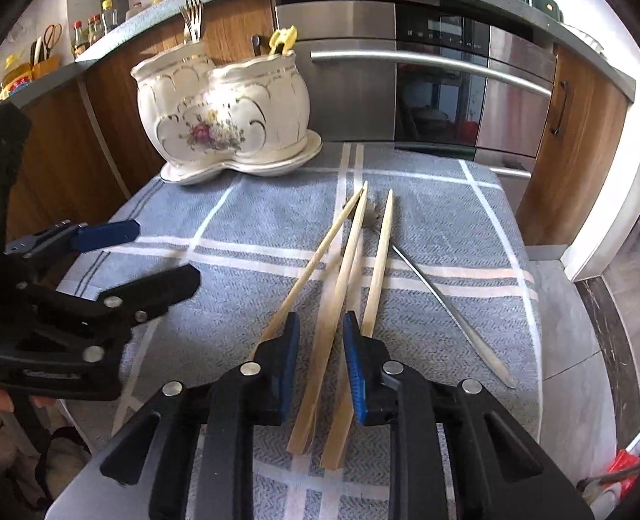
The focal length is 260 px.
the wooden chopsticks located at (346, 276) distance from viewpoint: 15 centimeters
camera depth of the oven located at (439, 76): 34 centimeters
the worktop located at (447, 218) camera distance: 18 centimeters
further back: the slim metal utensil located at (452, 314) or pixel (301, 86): pixel (301, 86)
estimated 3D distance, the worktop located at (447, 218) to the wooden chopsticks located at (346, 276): 10 centimeters
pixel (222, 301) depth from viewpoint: 15 centimeters
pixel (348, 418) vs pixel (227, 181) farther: pixel (227, 181)
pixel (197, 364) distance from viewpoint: 12 centimeters
